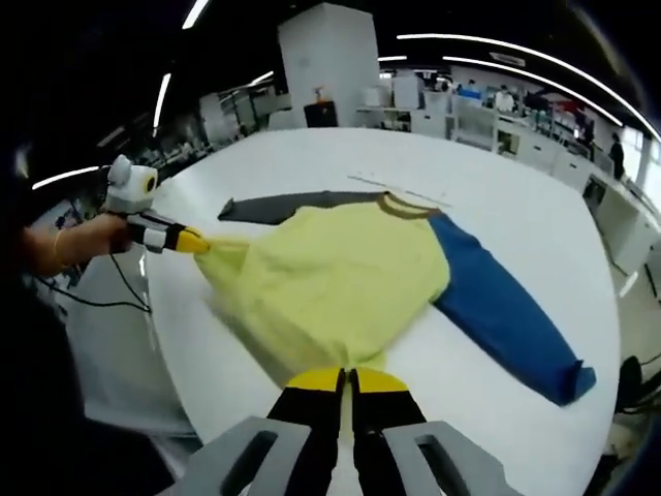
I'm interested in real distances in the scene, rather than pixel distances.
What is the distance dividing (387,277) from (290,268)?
0.448ft

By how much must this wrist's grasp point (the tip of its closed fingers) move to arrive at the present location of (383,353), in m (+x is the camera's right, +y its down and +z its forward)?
(0.035, 0.042, 0.098)

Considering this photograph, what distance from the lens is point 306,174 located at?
2.005 ft

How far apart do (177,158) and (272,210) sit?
5.262 metres

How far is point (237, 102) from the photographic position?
3.701 meters

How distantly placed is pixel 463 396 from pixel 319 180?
56.4cm

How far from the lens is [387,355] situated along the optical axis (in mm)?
224

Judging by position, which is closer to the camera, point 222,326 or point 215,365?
point 215,365

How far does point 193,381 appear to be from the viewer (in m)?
0.215

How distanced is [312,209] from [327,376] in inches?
14.61

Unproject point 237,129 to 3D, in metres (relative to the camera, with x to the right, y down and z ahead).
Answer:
(-2.561, -3.320, 4.147)

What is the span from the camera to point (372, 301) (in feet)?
0.874

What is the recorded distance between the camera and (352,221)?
1.289ft

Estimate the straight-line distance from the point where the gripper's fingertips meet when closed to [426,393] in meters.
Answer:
0.122

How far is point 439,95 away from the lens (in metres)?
1.574

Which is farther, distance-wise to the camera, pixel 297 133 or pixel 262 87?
pixel 262 87

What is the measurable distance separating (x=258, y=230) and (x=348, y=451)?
1.351 feet

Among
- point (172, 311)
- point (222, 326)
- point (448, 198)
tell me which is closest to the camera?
point (222, 326)

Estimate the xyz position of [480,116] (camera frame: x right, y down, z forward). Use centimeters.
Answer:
(131.8, -142.1, 140.6)

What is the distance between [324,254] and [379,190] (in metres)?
0.241

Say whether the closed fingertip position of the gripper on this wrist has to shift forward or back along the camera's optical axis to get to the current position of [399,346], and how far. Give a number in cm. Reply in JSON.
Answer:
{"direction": "forward", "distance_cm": 10.1}

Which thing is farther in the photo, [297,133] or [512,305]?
[297,133]

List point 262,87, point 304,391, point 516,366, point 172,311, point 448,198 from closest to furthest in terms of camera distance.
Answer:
point 304,391
point 516,366
point 172,311
point 448,198
point 262,87

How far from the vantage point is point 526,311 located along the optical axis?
218 millimetres

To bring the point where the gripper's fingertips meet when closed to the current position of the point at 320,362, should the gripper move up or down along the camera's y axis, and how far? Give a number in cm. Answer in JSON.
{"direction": "down", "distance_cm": 4.3}

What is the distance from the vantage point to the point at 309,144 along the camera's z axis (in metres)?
0.897

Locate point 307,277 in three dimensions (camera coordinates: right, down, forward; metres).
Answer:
(-0.048, 0.016, 0.302)
